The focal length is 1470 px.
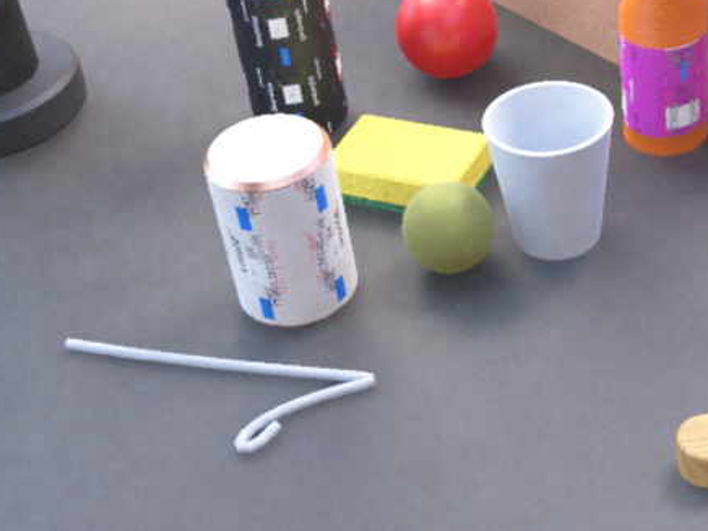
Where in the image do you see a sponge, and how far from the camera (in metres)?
(406, 161), 0.959 metres

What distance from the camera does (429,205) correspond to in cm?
87.8

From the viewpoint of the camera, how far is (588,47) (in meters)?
1.08

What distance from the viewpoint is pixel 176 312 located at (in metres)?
0.92

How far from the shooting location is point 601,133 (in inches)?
33.40

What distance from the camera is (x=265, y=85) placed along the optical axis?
3.320ft

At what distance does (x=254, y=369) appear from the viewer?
2.835 feet

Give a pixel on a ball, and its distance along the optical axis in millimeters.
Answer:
(448,226), 872 millimeters

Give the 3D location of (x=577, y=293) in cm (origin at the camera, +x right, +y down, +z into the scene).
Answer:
(13.4, 1.7, 87.7)

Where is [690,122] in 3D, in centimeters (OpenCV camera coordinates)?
(22.1, -9.4, 95.5)

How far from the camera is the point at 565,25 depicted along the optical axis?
1.09 m

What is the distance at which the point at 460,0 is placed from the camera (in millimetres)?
1040
